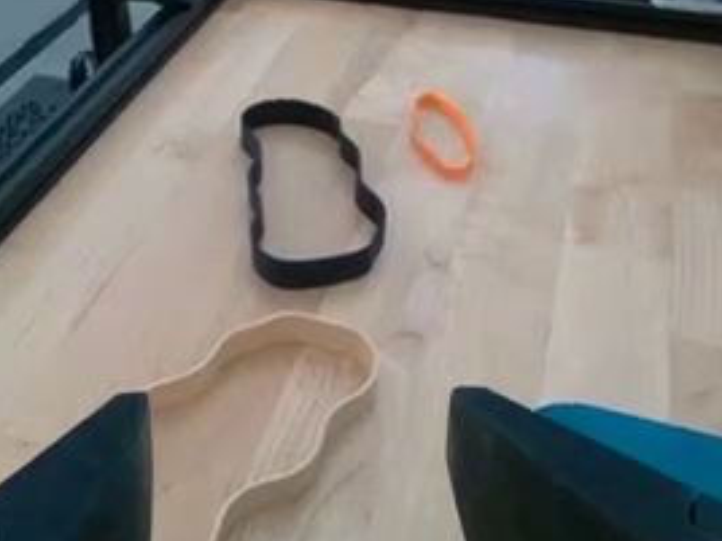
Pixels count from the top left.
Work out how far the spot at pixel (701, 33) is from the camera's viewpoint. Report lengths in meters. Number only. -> 0.567
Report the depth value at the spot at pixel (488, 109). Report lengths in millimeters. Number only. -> 500
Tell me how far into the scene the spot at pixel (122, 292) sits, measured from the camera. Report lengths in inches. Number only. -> 14.6
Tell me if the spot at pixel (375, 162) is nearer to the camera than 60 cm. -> Yes
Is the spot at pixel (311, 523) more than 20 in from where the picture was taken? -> No
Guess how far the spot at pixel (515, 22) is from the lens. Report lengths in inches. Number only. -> 23.0
